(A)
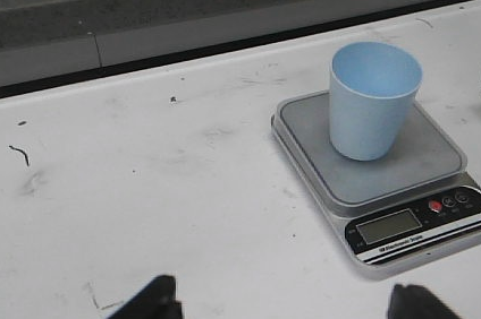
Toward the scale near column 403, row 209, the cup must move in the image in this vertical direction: down.
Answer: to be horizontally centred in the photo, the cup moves left.
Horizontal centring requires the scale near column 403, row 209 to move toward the left.
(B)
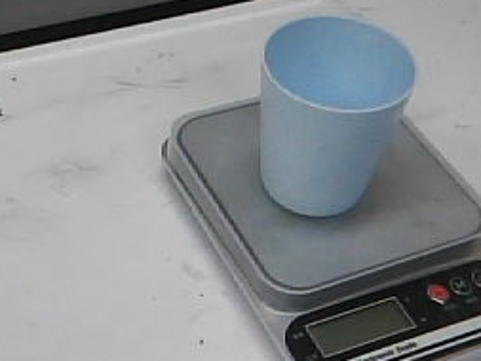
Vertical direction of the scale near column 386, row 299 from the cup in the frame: down
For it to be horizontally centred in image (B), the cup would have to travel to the left.
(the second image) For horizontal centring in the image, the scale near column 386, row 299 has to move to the left.
